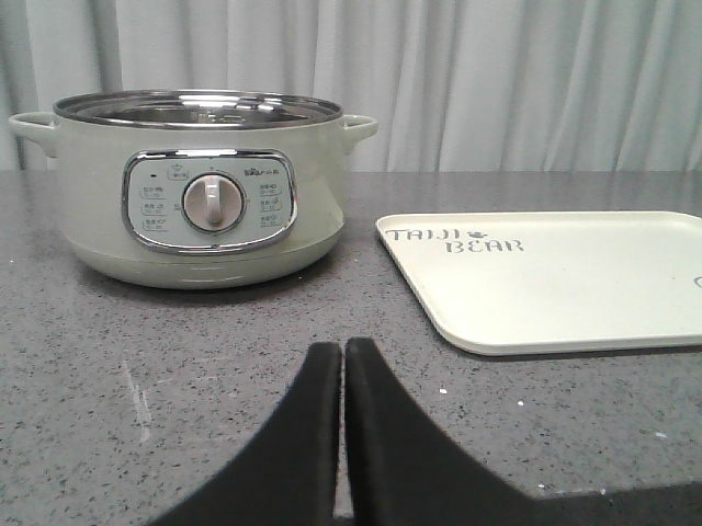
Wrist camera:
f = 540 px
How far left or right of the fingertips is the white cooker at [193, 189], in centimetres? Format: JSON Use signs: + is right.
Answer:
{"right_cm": -9}
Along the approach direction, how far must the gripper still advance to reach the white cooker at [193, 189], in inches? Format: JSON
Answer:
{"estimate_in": 10}
